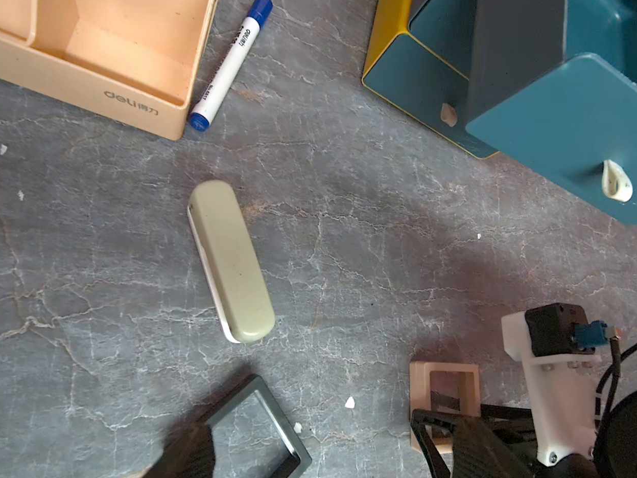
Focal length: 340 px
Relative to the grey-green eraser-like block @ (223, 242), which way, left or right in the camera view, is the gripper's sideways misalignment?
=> right
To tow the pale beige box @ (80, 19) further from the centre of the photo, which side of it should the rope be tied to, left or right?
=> left
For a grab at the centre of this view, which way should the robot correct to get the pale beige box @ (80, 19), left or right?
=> left
